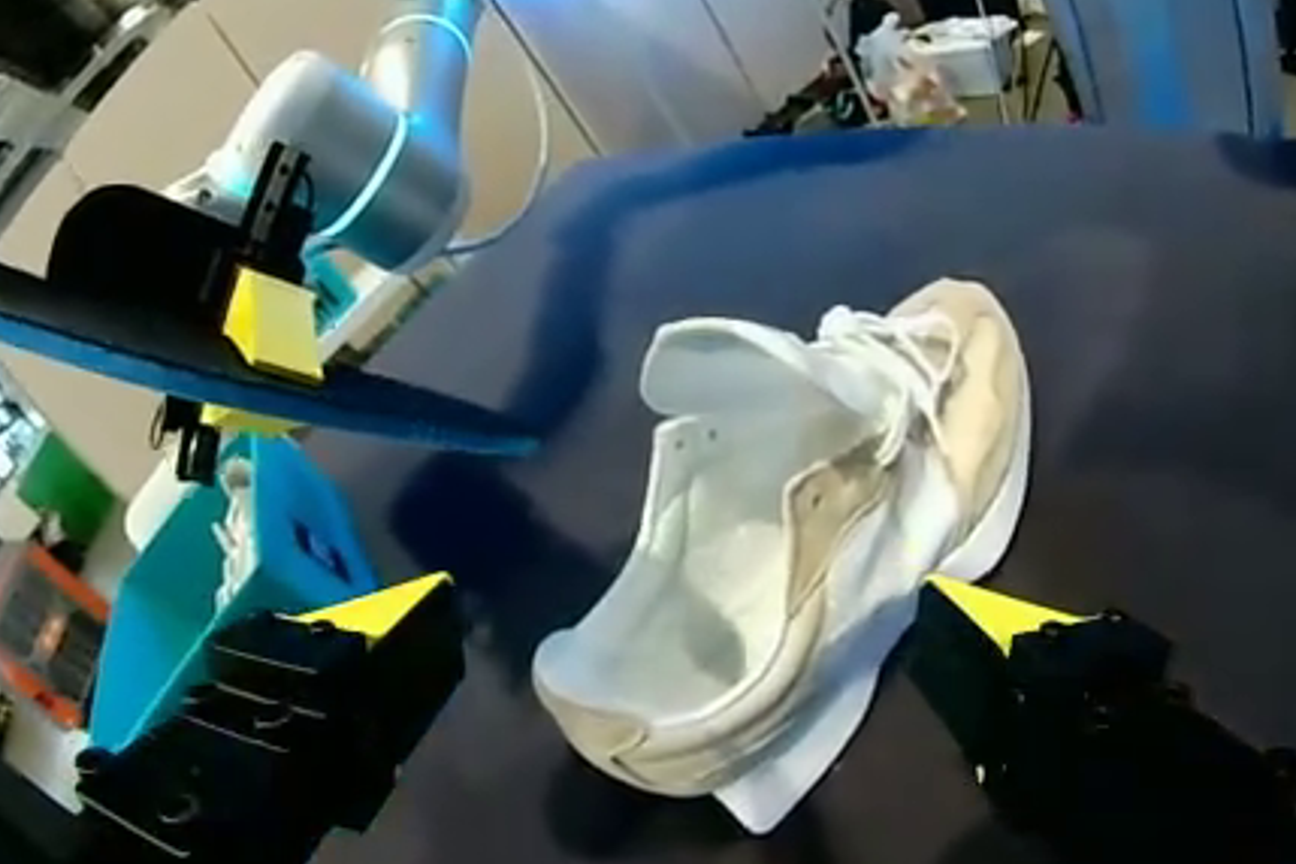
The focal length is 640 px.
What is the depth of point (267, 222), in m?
0.198
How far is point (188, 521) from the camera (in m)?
0.543
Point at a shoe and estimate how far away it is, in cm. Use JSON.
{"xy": [841, 466], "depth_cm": 20.9}
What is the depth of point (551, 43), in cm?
206.8
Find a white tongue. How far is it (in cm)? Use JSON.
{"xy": [708, 367], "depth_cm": 22.0}
